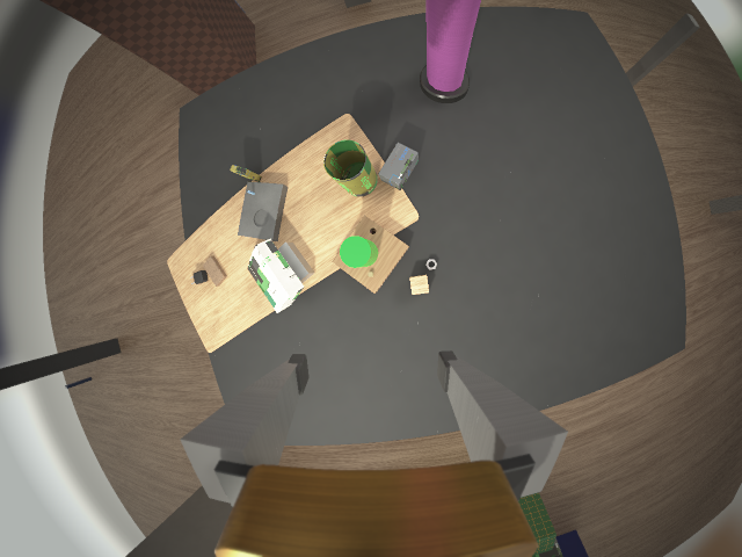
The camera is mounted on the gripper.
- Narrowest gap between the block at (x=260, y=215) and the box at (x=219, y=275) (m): 0.081
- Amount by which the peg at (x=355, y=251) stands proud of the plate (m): 0.069
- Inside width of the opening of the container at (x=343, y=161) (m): 0.058
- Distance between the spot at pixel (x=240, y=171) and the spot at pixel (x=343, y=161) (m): 0.186
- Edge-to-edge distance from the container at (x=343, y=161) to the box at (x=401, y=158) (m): 0.006
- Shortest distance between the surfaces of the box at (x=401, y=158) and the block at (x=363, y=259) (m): 0.066
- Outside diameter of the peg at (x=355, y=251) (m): 0.043
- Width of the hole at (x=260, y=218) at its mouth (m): 0.032
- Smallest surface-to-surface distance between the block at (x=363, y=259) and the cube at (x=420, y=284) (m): 0.030
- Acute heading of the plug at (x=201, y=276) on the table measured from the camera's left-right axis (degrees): 16
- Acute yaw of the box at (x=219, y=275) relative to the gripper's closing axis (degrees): 51
